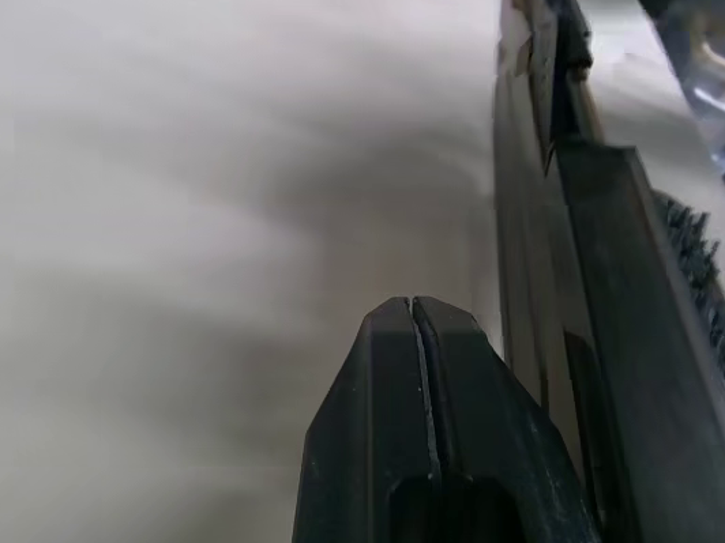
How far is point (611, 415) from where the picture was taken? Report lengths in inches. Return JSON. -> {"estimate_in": 2.7}
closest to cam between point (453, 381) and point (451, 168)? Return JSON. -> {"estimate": "point (453, 381)"}
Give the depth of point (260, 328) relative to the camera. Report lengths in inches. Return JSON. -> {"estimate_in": 5.3}
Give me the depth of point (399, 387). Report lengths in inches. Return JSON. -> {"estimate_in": 2.6}
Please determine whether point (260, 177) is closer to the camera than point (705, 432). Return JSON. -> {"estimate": false}
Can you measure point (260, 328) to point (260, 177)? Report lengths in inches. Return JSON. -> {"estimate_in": 2.3}
